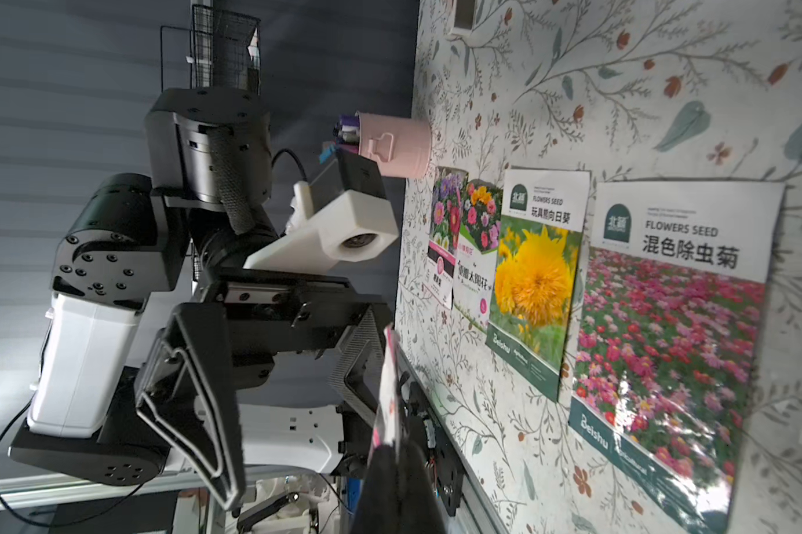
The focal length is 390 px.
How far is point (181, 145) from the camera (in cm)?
23.8
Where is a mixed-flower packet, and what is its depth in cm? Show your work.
Position in the image: (682, 240)
Edges: (644, 488), (691, 182)
Apparent span = √((691 − 644)² + (488 − 182)²) = 310 px
Actual span ≈ 16.8 cm
Distance = focal length × actual span ÷ apparent span = 390 × 16.8 ÷ 310 = 21.1 cm
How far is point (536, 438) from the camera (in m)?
0.334
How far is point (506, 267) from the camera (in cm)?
38.6
